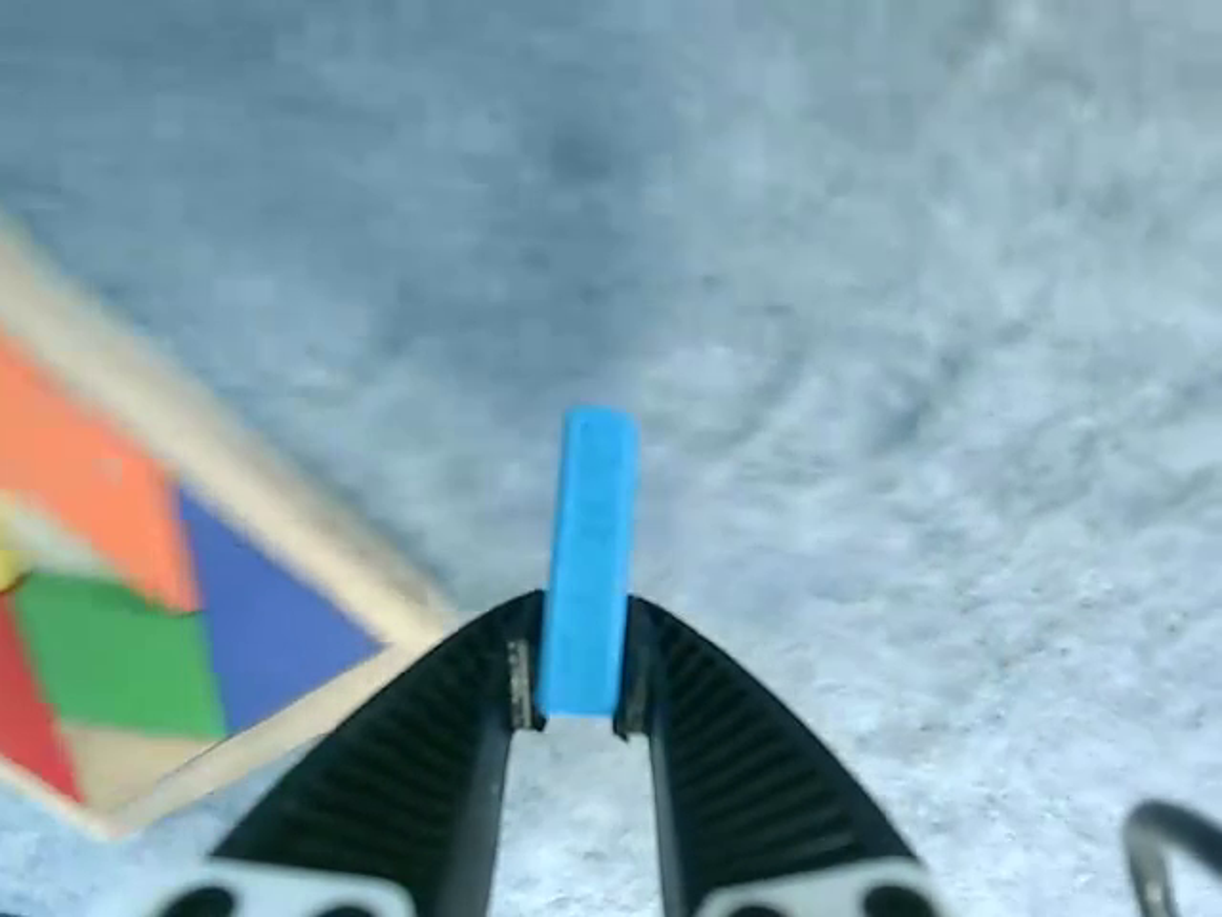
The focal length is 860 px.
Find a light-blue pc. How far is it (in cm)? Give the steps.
Position in the image: (590, 490)
Endpoints: (575, 714), (606, 408)
Size in pixels = √((606 - 575)² + (714 - 408)²) = 308 px
Physical size ≈ 3.8 cm
Depth = focal length × physical size / size in pixels = 860 × 3.8 / 308 = 10.6 cm
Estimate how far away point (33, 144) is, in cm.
12.0
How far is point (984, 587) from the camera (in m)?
0.153
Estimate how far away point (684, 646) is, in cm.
11.3
